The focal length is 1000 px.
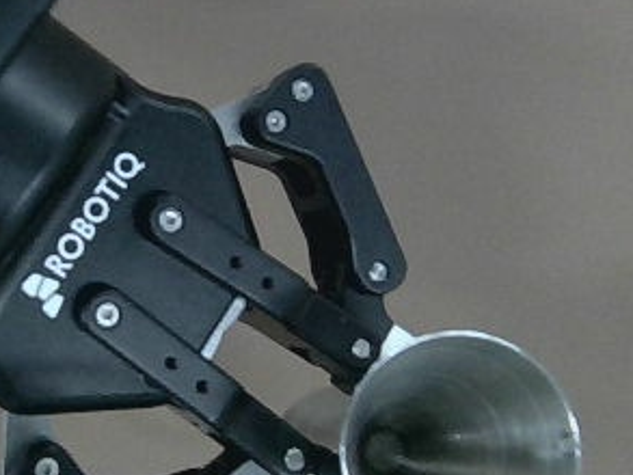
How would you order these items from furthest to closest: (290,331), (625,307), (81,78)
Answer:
(625,307) → (290,331) → (81,78)

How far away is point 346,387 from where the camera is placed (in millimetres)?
241

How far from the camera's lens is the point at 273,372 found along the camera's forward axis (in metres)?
0.39

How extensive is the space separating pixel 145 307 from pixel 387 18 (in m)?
0.27

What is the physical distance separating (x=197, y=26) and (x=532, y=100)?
145mm

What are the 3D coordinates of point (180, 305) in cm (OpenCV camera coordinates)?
(-2.9, 1.5, 21.1)

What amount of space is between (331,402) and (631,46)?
25.9 centimetres

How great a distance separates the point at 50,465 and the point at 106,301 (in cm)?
3.8

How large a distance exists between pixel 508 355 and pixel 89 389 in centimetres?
8.6

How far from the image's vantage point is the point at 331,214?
0.769ft

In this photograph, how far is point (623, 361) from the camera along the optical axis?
403 mm

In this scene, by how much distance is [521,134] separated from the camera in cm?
42.8

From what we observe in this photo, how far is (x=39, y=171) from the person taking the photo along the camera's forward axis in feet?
0.62

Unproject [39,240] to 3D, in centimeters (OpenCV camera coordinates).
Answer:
(-5.5, 0.1, 19.6)

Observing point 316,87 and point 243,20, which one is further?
point 243,20

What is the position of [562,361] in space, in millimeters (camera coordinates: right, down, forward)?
(95, 49, 401)

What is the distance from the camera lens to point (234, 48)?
43.3cm

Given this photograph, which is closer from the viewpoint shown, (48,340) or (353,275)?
(48,340)

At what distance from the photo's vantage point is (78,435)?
382 millimetres

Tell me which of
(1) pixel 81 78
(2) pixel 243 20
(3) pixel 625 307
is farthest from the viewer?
(2) pixel 243 20

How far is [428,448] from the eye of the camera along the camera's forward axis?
255mm

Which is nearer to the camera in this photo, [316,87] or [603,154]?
[316,87]

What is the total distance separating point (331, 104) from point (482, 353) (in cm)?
6.5
